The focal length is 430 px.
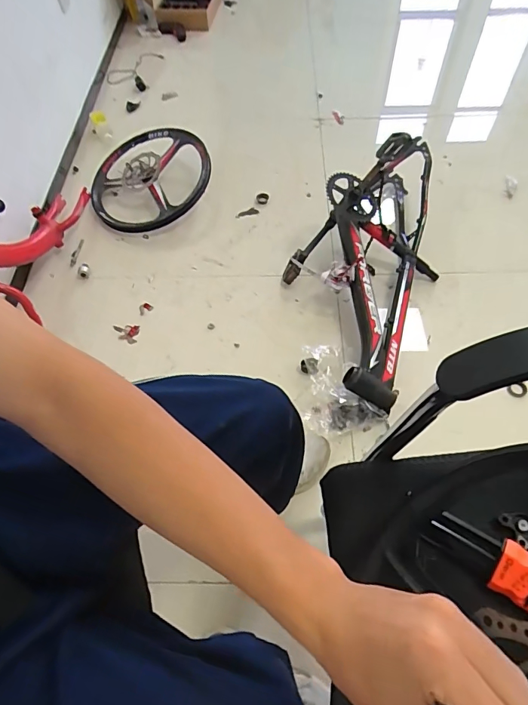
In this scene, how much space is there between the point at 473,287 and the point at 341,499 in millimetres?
896

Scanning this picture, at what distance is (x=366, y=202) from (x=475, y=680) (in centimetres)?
123.1

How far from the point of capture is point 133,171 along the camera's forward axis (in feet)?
4.730

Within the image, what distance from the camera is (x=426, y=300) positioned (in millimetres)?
1226

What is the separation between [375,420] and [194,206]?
0.931 m

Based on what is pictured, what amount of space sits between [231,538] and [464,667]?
14.0 cm

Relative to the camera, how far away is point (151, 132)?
1.495 m

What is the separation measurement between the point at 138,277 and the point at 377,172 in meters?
0.768

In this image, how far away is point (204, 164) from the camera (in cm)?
141.3

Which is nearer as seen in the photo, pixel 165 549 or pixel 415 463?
pixel 415 463

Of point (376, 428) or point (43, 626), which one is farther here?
point (376, 428)

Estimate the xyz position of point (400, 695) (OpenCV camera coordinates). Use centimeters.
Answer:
(7.0, 17.5, 21.9)

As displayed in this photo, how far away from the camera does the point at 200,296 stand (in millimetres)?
1231

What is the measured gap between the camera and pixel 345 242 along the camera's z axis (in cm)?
122.7

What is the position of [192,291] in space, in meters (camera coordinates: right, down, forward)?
(-0.207, -0.176, 1.245)

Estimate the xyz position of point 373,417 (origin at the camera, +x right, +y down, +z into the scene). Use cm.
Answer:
(25.8, 15.2, 101.0)

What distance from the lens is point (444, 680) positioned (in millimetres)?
208

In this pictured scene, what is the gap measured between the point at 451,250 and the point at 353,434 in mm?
814

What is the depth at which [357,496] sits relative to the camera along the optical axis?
56.0 centimetres

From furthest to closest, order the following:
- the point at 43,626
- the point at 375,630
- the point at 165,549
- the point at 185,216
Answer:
the point at 185,216, the point at 165,549, the point at 43,626, the point at 375,630

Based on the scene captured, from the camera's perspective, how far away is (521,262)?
1430mm

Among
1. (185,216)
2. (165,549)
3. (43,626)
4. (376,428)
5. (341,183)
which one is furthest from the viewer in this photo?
(185,216)

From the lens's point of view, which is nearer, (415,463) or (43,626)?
(43,626)
